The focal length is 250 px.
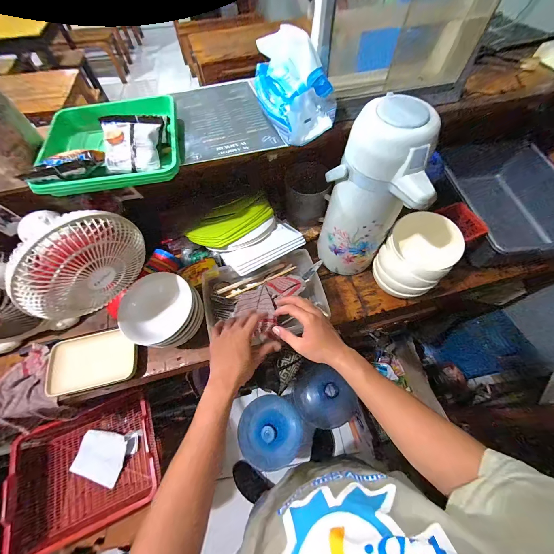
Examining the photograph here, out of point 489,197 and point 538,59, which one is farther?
point 489,197

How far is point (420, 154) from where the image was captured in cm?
37.0

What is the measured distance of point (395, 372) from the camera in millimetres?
1306

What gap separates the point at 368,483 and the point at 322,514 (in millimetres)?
100

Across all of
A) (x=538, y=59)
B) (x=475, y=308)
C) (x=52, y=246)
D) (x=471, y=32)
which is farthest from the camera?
(x=475, y=308)

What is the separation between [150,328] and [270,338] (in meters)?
0.263

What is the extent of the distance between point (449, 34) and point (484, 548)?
0.829m

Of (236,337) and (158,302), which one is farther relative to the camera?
(158,302)

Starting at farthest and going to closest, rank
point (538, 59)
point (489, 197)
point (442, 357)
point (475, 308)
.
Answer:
point (442, 357), point (475, 308), point (489, 197), point (538, 59)

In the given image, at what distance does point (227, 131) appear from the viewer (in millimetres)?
520

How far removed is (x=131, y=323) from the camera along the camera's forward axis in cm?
52.5

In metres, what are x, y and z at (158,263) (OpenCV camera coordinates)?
(-0.304, -0.036, 0.636)

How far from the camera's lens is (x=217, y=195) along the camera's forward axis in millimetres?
691

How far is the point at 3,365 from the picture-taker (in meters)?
0.624

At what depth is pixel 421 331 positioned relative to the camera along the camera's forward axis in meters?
1.389

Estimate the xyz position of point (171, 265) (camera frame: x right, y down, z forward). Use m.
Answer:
(-0.273, -0.031, 0.641)

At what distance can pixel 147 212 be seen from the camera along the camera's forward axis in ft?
2.002

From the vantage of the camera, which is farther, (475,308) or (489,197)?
(475,308)

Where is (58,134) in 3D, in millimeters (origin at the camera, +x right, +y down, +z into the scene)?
(-433, -283, 492)

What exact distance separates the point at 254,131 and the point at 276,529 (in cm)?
69.1

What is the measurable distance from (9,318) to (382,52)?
43.97 inches

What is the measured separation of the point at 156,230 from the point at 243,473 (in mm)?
1236

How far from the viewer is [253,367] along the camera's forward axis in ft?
1.486
